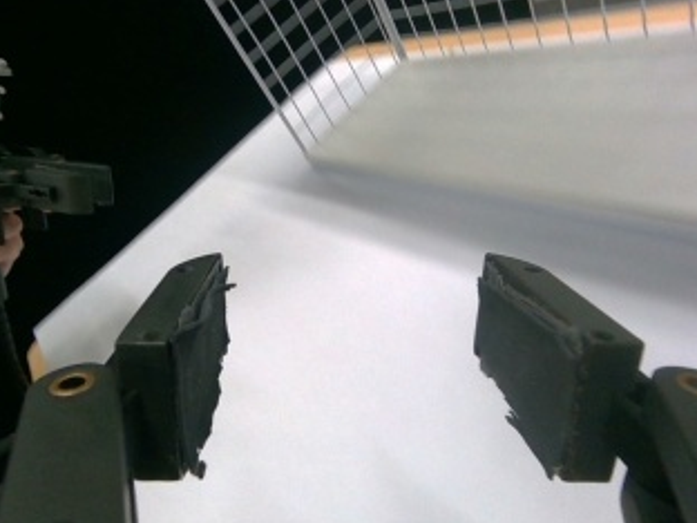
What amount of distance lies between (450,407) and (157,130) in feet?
3.333

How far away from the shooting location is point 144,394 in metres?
0.071

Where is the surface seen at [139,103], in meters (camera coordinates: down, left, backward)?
(-0.343, 0.454, -1.023)

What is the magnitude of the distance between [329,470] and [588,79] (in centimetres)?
29.6

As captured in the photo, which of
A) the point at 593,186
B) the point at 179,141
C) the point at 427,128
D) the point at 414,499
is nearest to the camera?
the point at 414,499

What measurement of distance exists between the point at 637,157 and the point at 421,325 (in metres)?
0.144

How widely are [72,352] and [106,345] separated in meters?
0.051

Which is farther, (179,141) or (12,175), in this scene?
(179,141)

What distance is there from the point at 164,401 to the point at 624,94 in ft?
1.076

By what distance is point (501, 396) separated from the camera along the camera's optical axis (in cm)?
22.9

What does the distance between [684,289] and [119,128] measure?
1.064m

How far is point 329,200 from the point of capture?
1.364 ft

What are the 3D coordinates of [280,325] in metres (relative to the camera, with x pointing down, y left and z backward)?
(0.044, 0.048, -0.336)

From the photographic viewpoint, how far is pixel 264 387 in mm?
302

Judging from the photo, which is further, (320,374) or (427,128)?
(427,128)

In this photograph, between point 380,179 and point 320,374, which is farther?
point 380,179

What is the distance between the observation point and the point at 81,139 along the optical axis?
98.3 cm

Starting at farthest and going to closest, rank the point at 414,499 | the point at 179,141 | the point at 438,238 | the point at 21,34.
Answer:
the point at 179,141, the point at 21,34, the point at 438,238, the point at 414,499

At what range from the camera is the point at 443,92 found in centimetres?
41.6

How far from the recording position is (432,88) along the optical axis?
0.433 meters

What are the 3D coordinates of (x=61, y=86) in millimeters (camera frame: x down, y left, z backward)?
(-356, 582, -939)

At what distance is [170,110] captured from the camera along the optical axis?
1061 mm

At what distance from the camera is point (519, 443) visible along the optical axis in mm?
211
